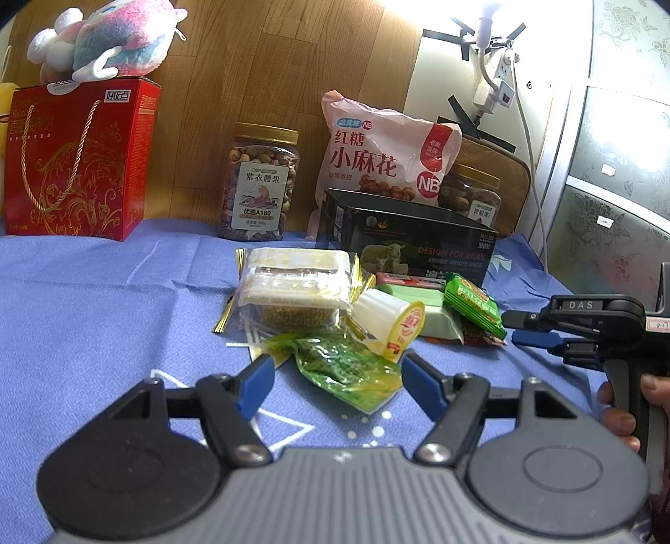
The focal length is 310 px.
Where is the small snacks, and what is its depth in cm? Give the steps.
Pixel: (356, 310)
Edge pixels: (369, 350), (397, 297)
Apparent span = sqrt((397 - 369)**2 + (350 - 297)**2) = 60 px
Physical span ~ 4.3 cm
Depth = focal length * physical span / apparent span = 310 * 4.3 / 60 = 22.2 cm
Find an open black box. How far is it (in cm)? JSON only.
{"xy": [411, 243], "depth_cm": 32.2}
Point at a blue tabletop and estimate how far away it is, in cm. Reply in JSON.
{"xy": [105, 301], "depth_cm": 19.1}
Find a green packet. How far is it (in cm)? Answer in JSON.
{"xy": [348, 368], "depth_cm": 19.2}
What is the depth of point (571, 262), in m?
0.57
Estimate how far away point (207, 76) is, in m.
0.34
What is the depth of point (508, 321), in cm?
25.8
